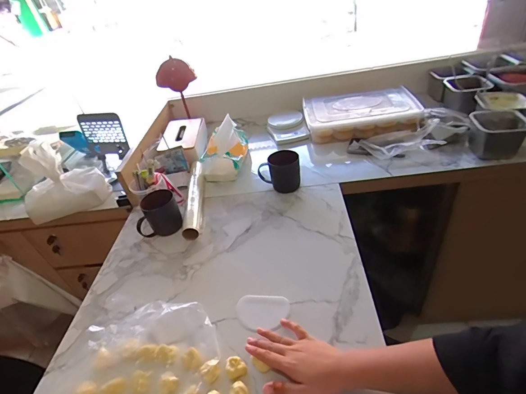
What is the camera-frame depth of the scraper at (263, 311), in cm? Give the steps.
Edges: (236, 313), (289, 313)
True span across the line of sight ≈ 10.1 cm
Apparent span = 289 − 236 = 53 px
Focal length ≈ 310 px
Distance = focal length × true span / apparent span = 310 × 10.1 / 53 = 59.1 cm
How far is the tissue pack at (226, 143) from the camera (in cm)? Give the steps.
Edges: (235, 122), (207, 180)
True span across the line of sight ≈ 20.5 cm
Apparent span = √((235 − 207)² + (180 − 122)²) = 64 px
Distance = focal length × true span / apparent span = 310 × 20.5 / 64 = 99.3 cm
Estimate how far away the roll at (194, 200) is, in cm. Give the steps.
Edges: (200, 163), (190, 240)
True span across the line of sight ≈ 21.6 cm
Apparent span = √((200 − 190)² + (240 − 163)²) = 78 px
Distance = focal length × true span / apparent span = 310 × 21.6 / 78 = 85.8 cm
